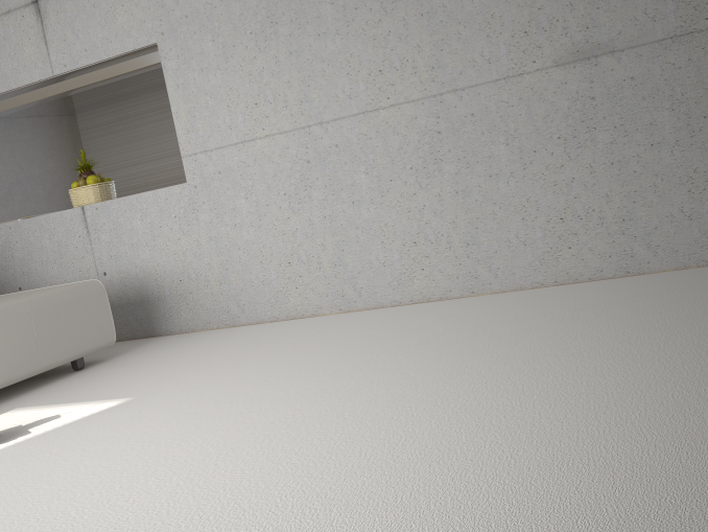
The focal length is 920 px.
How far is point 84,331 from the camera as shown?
18.3 ft

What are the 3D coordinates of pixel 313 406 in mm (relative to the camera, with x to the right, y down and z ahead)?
(-155, 536, 3552)

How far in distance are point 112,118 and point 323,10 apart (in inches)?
255

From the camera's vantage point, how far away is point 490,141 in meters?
5.25

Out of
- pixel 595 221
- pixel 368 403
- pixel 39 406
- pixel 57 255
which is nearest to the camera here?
pixel 368 403

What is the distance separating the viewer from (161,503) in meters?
2.73

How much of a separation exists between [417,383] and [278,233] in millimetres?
2526

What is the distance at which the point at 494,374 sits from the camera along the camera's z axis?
11.4ft

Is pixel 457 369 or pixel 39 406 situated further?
pixel 39 406

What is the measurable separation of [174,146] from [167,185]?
19.3 inches

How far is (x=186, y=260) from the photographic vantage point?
6259 millimetres

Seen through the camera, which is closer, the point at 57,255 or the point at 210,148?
the point at 210,148

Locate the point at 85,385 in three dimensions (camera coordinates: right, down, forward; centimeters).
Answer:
(-149, 66, 505)

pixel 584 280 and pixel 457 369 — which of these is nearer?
pixel 457 369

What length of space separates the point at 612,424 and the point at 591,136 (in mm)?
2681

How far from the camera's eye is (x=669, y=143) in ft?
16.0

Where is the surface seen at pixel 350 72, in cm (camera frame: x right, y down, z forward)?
(-2, -116, 552)

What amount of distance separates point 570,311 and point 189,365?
2037 mm

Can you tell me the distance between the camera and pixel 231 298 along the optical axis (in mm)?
6160

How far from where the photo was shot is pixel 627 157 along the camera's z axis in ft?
16.3

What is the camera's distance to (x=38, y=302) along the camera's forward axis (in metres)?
5.28

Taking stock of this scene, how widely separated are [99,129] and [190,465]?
29.9 feet

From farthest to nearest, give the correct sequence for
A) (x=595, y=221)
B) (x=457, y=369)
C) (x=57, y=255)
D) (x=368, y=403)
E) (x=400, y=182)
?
(x=57, y=255), (x=400, y=182), (x=595, y=221), (x=457, y=369), (x=368, y=403)
